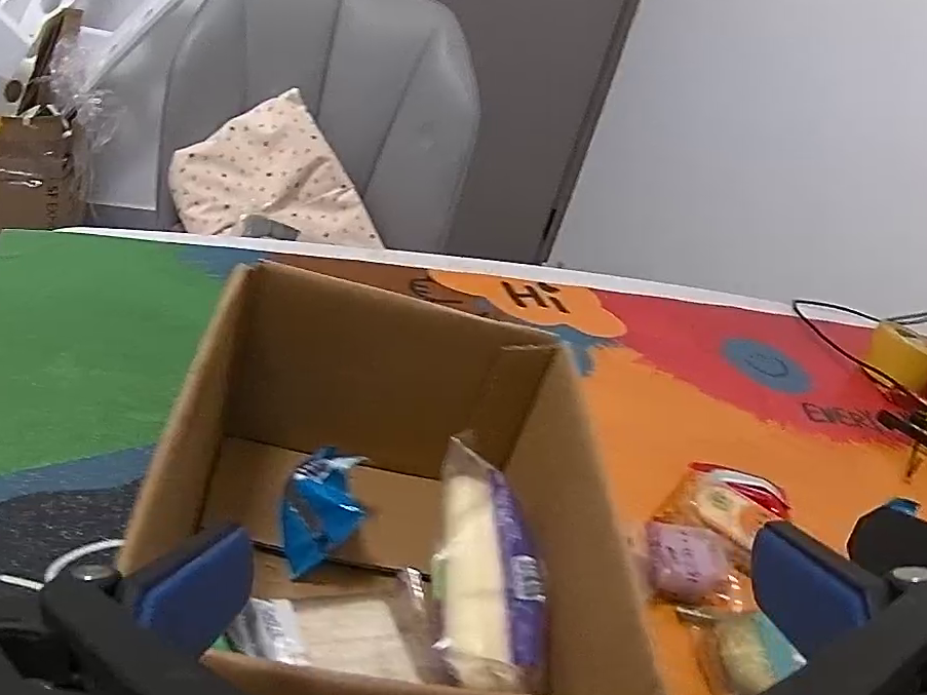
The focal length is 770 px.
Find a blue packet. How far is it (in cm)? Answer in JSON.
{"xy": [320, 507], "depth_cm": 29.9}
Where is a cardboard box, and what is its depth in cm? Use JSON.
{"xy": [565, 379], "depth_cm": 32.9}
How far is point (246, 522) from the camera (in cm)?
31.5
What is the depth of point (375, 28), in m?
1.077
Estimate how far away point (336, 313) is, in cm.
33.5
